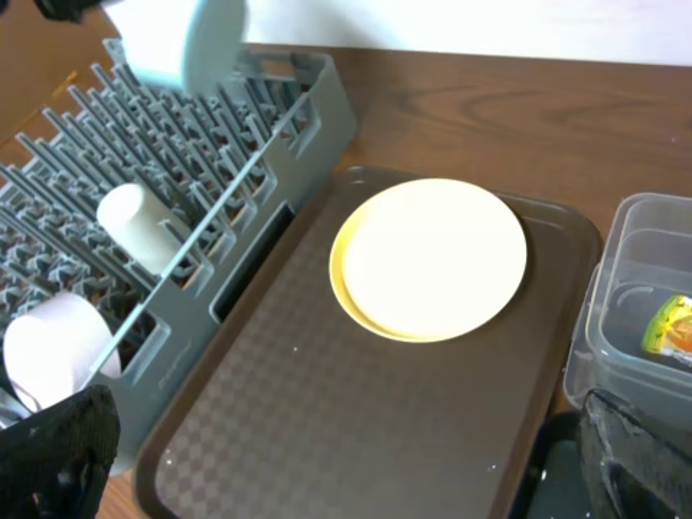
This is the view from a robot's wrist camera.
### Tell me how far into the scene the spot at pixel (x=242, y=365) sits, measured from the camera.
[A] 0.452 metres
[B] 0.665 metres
[A] 0.452 metres

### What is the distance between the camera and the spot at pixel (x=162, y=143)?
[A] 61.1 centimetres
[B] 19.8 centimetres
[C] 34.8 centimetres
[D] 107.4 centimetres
[A] 61.1 centimetres

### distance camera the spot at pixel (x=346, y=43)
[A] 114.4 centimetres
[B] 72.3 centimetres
[B] 72.3 centimetres

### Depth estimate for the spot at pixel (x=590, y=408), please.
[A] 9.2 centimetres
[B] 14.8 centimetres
[A] 9.2 centimetres

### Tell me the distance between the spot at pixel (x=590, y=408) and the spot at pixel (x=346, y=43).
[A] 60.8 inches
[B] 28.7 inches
[B] 28.7 inches

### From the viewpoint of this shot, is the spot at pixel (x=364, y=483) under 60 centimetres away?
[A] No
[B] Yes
[B] Yes

